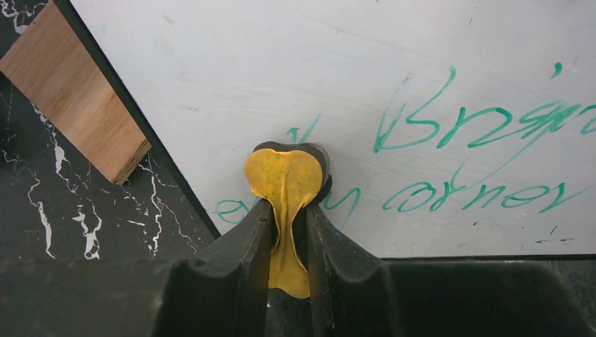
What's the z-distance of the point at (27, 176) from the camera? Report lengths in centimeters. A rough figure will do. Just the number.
30
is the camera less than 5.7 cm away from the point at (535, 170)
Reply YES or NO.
NO
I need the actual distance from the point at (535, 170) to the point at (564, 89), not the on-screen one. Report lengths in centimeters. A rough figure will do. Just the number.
4
